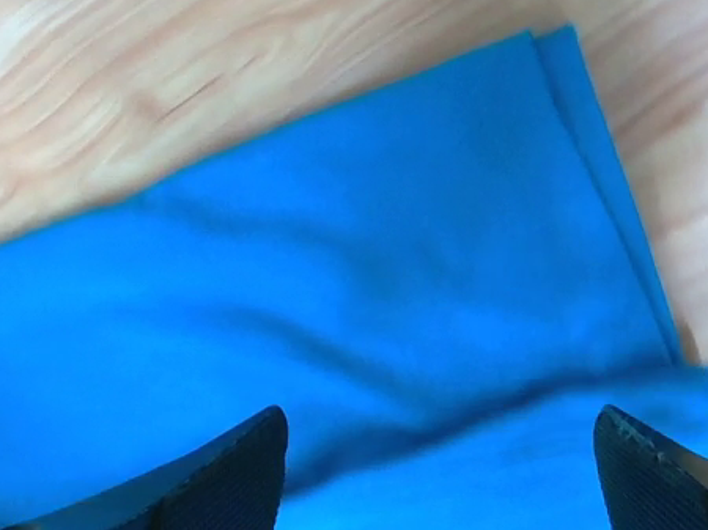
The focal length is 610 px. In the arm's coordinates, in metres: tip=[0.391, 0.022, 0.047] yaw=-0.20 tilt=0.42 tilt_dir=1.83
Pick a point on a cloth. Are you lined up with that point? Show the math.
Cloth: at (416, 269)
Going straight down, the gripper lands at: (458, 374)
Offset right in the picture ≈ -0.010 m
Offset up in the picture ≈ 0.031 m
Picture right, in the arm's axes = (cos(yaw), sin(yaw)) = (cos(-0.20), sin(-0.20)) = (0.980, -0.199)
Picture up, in the arm's axes = (-sin(yaw), cos(yaw)) = (0.199, 0.980)
Move = offset right × picture right + offset up × picture up = -0.010 × (0.980, -0.199) + 0.031 × (0.199, 0.980) = (-0.004, 0.032) m
Target = tip + move = (0.391, 0.022) + (-0.004, 0.032) = (0.387, 0.054) m
Distance to move = √((-0.004)² + 0.032²) = 0.032 m
Lined up (within 0.02 m)? 0.032 ≥ 0.02, so no
